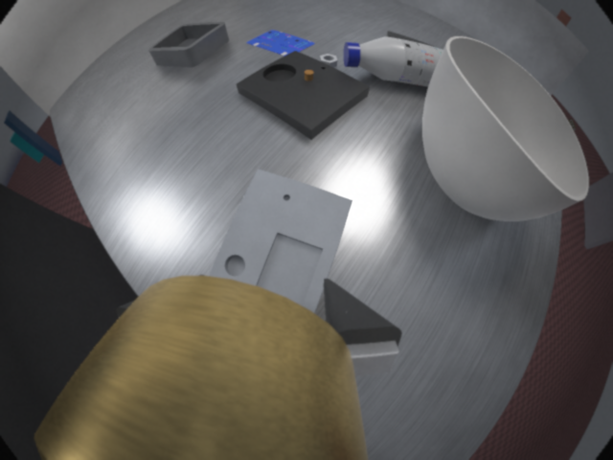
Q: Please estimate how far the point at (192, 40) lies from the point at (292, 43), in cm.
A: 18.3
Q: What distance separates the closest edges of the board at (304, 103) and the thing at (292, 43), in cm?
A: 1.0
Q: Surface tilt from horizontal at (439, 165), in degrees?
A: 70
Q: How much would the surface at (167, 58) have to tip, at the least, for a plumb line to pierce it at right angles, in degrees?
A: 90
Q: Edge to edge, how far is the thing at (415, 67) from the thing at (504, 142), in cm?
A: 2.7
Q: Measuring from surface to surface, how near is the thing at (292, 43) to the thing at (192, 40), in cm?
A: 3.5
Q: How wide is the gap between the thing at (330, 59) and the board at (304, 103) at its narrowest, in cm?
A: 0.6
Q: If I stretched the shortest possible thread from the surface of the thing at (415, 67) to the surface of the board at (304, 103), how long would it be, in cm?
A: 0.9
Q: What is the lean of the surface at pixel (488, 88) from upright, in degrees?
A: 9
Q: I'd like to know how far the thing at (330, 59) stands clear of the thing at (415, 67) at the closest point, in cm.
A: 0.8
